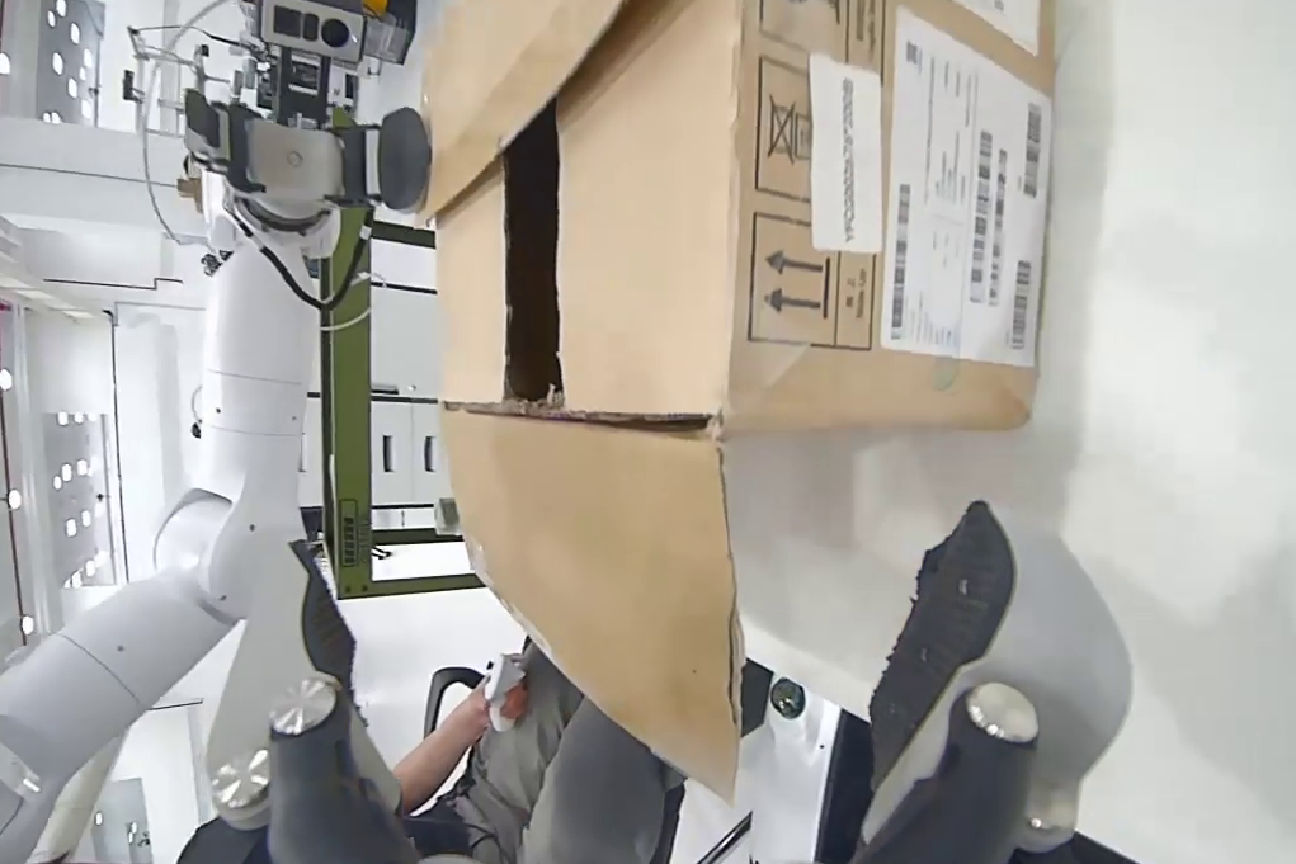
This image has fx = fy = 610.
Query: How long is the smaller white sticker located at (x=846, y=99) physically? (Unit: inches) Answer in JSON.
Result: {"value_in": 2.0}
